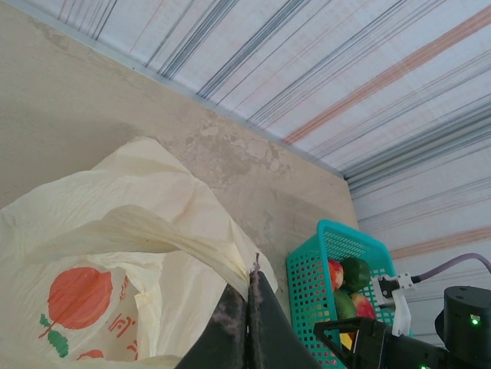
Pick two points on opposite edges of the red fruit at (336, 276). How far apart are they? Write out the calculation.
True size ≈ 5.2 cm
Edges: (335, 260), (338, 287)
Size in pixels = √((338 − 335)² + (287 − 260)²) = 27 px
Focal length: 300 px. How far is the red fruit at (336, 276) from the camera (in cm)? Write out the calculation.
Distance from the camera = focal length × true size / size in pixels = 300 × 5.2 / 27 = 57.8 cm
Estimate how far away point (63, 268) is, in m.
0.295
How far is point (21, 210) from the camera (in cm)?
28.4
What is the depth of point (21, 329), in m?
0.260
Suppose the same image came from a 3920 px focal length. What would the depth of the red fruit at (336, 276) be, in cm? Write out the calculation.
Distance from the camera = focal length × true size / size in pixels = 3920 × 5.2 / 27 = 755.0 cm
